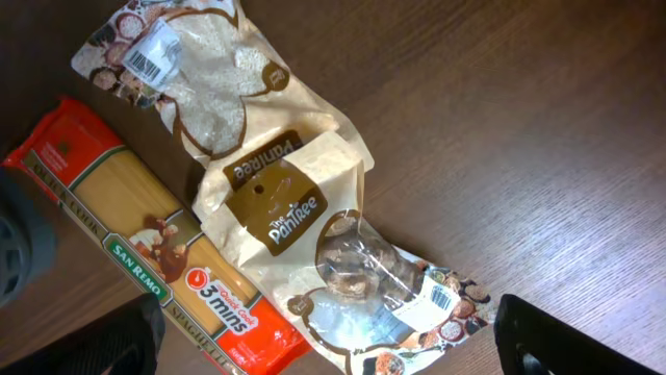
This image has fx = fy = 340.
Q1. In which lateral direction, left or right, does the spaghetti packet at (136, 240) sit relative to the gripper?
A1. Left

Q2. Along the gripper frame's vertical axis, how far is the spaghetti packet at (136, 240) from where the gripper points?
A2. Down: 9.2 centimeters

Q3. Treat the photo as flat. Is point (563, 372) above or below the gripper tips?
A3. Below

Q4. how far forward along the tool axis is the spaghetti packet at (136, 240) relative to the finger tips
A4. 17.4 centimeters

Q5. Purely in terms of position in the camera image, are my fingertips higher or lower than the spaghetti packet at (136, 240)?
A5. Lower

